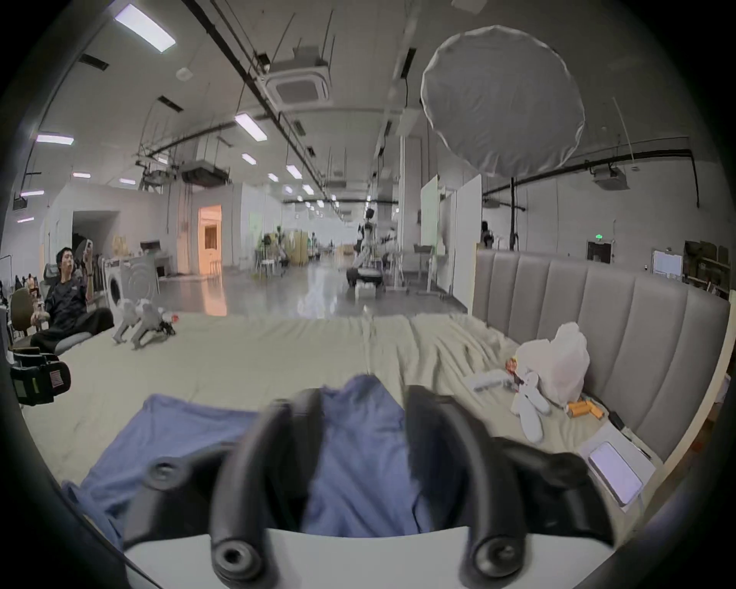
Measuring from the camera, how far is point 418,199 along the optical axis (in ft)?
17.61

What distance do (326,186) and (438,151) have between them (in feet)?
12.83

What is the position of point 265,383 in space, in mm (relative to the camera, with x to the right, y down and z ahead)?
(-270, 232, 501)

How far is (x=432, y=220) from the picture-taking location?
373.8cm

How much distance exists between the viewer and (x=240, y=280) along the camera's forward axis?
481.9cm

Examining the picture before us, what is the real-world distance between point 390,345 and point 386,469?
19.01 inches

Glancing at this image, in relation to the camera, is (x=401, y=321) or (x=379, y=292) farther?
(x=379, y=292)

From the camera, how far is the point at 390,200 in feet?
21.96

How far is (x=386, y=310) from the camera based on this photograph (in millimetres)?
2884

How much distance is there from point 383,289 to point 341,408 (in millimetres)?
3558

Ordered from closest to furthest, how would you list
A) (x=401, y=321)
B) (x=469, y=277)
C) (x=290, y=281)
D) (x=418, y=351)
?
(x=418, y=351), (x=401, y=321), (x=469, y=277), (x=290, y=281)

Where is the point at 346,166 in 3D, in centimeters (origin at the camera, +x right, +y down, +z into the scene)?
(-80.1, -466.6, 698.7)

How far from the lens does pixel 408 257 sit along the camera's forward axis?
5.04m

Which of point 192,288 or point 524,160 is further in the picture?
point 192,288

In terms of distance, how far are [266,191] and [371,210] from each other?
5.05 metres

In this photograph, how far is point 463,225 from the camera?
286.5 cm

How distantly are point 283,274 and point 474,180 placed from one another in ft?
16.14

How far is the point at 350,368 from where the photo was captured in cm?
60.8

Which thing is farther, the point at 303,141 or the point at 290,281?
the point at 303,141

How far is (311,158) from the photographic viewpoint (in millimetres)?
6463

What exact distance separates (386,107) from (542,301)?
536.1 centimetres

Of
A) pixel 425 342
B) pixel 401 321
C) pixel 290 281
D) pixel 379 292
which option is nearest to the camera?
pixel 425 342

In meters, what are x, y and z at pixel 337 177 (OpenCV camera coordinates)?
(-1.138, -4.319, 7.229)
